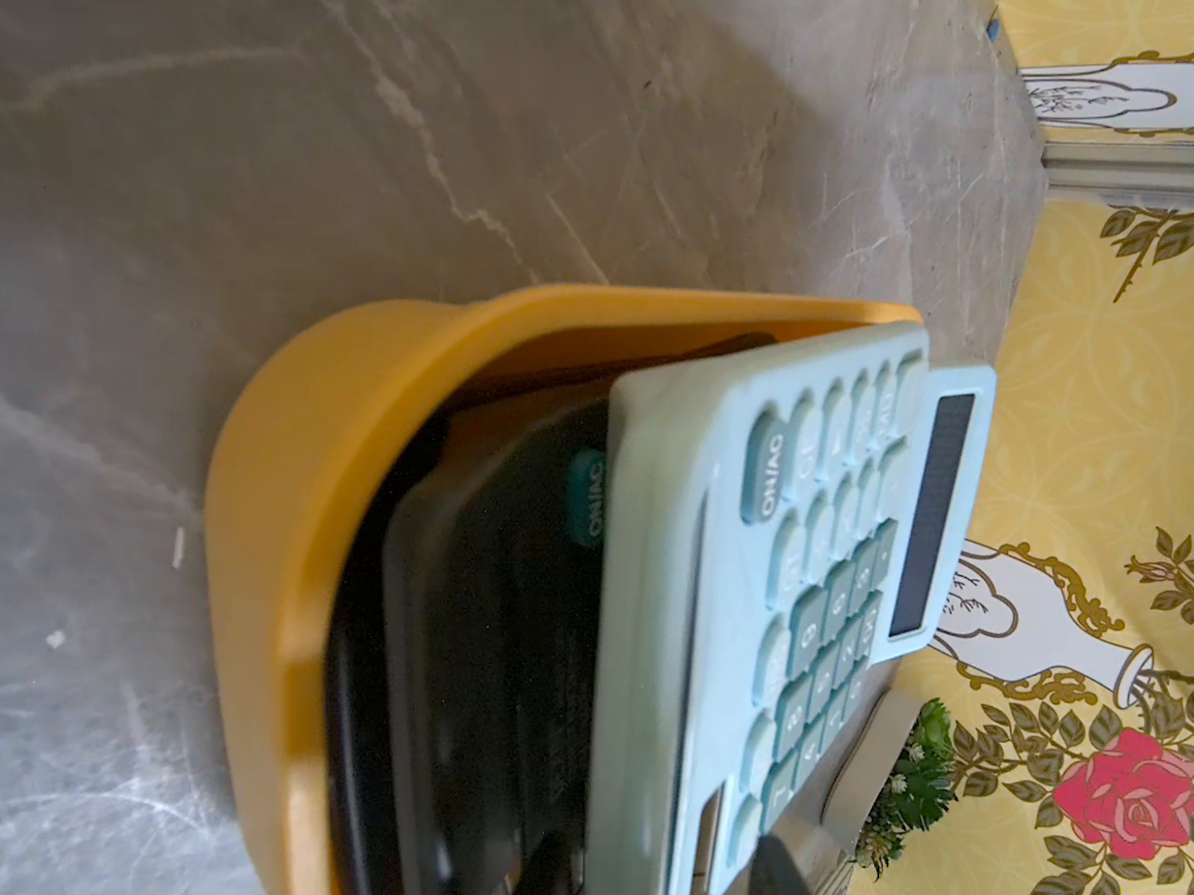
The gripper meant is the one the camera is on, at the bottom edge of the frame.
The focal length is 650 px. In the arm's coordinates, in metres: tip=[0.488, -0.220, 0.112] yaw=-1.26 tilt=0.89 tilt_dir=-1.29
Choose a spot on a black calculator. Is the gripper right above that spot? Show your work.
Black calculator: pixel (502, 643)
Spot straight below the gripper: (653, 871)
Offset right in the image ≈ -0.002 m
Offset up in the image ≈ 0.027 m
Image right, in the arm's axes = (cos(yaw), sin(yaw)) = (cos(-1.26), sin(-1.26)) = (0.306, -0.952)
Image up, in the arm's axes = (-sin(yaw), cos(yaw)) = (0.952, 0.306)
Move = offset right × image right + offset up × image up = -0.002 × (0.306, -0.952) + 0.027 × (0.952, 0.306) = (0.025, 0.010) m
Target = tip + move = (0.488, -0.220) + (0.025, 0.010) = (0.513, -0.210) m
Distance to move = √(0.025² + 0.010²) = 0.027 m
Lined up (within 0.02 m)? 0.027 ≥ 0.02, so no
